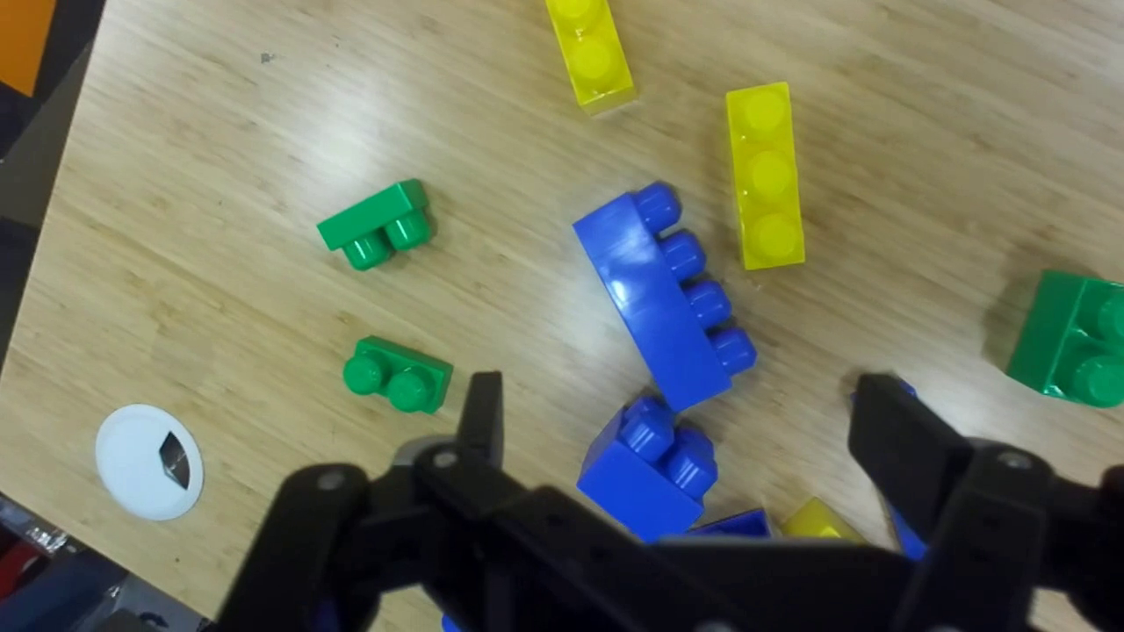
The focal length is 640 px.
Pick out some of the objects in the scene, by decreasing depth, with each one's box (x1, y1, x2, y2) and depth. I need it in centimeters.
green toy brick: [343, 336, 453, 413]; 39.9 cm
green toy brick: [318, 179, 432, 270]; 39.8 cm
yellow toy brick: [781, 498, 866, 543]; 38.5 cm
blue toy brick: [573, 183, 756, 411]; 37.1 cm
blue toy brick: [577, 397, 717, 542]; 35.0 cm
green toy brick: [1006, 270, 1124, 407]; 32.9 cm
yellow toy brick: [546, 0, 636, 115]; 32.9 cm
yellow toy brick: [726, 83, 805, 270]; 32.0 cm

